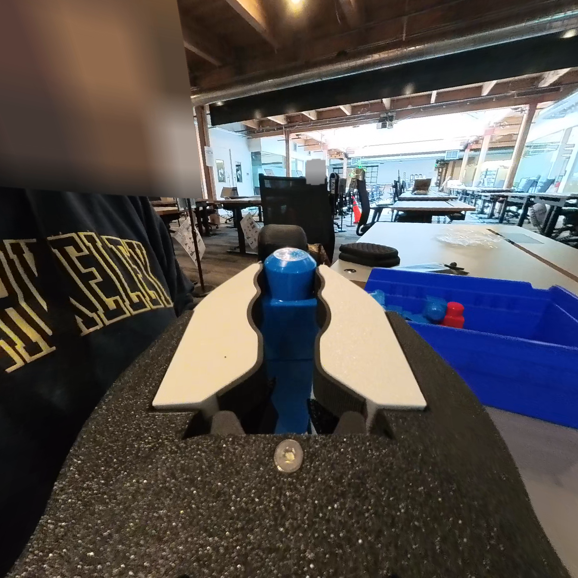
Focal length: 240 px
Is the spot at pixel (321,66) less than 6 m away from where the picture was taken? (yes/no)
yes
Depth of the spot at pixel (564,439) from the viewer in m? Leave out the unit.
0.26
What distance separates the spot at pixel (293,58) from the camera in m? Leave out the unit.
4.04
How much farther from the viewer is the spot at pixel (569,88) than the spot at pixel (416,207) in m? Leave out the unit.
2.19
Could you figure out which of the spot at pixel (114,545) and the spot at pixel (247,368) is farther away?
spot at pixel (247,368)
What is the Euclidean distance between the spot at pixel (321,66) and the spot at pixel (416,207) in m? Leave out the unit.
3.18
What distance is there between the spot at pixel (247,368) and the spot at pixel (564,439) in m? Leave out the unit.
0.38
